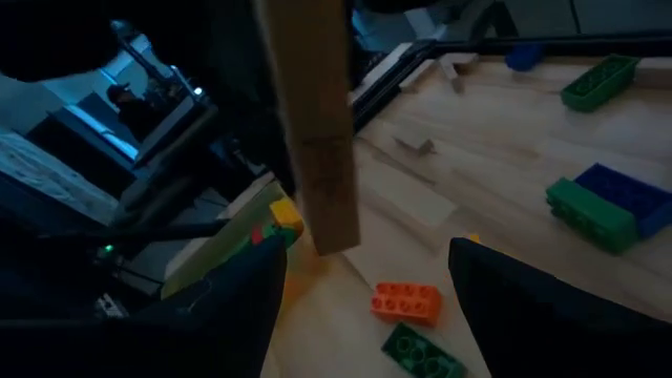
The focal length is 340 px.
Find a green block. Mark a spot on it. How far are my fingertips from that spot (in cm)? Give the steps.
Where the fingertips would meet: pixel (372, 249), depth ≈ 10.9 cm
Green block: pixel (605, 224), depth ≈ 24.8 cm
Forward = object depth − fingertip depth = 24.8 − 10.9 = 13.9 cm
Right of the fingertips ≈ 18.5 cm
Down from the fingertips ≈ 0.6 cm
Distance = √(forward² + right² + down²) = √(13.9² + 18.5² + 0.6²) = 23.1 cm
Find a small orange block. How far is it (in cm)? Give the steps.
Pixel: (404, 302)
Edges: (372, 299), (440, 307)
Apparent size = √((440 − 372)² + (307 − 299)²) = 68 px
Actual size ≈ 6.5 cm
Distance from the camera = focal length × actual size / apparent size = 340 × 6.5 / 68 = 32.5 cm
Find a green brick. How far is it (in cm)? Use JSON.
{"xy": [605, 80], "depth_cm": 35.3}
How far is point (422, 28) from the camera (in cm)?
275.6
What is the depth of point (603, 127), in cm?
33.9
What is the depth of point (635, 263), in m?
0.249
